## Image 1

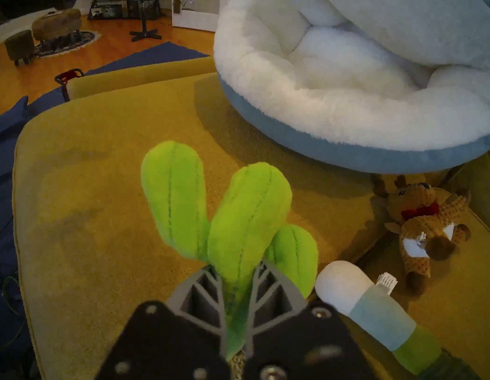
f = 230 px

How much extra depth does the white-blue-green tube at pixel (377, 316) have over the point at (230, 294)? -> 0.111 m.
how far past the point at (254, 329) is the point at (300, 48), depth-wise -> 0.423 m.
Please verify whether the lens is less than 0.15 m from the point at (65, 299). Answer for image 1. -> No.
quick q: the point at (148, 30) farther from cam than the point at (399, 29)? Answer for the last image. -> Yes.
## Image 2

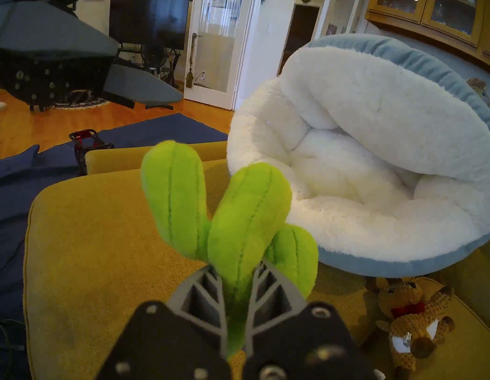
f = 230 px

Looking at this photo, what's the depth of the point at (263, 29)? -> 3.073 m.
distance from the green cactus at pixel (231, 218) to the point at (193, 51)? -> 3.838 m.
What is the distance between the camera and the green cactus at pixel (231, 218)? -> 0.102 m.
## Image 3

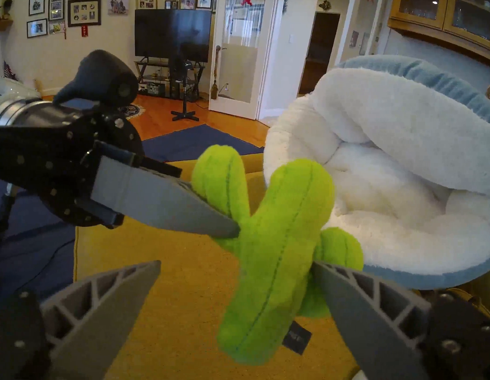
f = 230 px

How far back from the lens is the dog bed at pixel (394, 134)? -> 0.360 m.
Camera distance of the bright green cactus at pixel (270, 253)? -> 0.094 m.
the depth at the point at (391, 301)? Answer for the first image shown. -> 0.218 m.
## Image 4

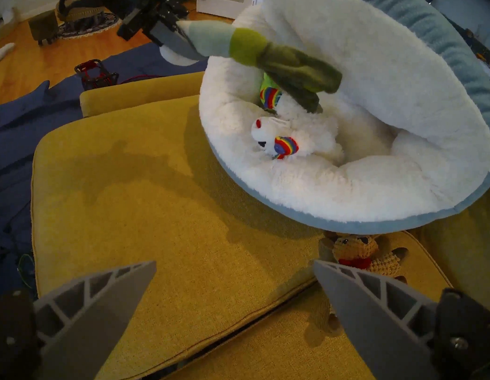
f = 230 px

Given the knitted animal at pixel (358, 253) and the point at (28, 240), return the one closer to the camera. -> The knitted animal at pixel (358, 253).
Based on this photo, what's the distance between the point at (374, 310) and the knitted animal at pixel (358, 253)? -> 0.319 m.
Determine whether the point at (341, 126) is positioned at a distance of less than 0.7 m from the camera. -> Yes.
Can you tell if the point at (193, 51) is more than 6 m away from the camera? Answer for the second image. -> No.
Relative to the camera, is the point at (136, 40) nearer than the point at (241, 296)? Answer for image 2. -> No.
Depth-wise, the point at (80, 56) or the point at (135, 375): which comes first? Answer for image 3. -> The point at (135, 375).
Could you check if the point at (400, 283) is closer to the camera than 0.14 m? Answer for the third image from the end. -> No.
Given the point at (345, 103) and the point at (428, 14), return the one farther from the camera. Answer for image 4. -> The point at (345, 103).
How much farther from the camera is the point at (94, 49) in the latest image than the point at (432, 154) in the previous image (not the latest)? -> 1.753 m.
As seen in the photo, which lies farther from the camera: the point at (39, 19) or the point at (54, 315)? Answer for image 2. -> The point at (54, 315).
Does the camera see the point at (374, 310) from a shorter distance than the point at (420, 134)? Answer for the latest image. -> Yes.
